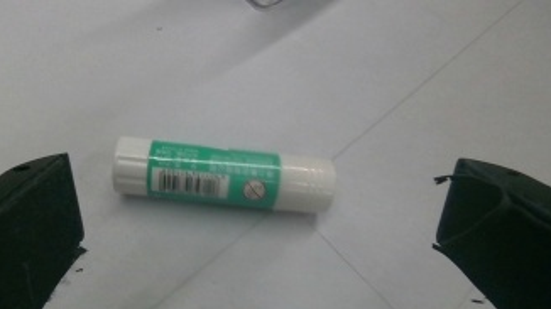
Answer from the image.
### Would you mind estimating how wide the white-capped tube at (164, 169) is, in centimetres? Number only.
2.3

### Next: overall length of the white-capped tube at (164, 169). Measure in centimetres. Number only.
9.5

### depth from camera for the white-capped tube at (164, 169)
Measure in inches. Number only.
6.0

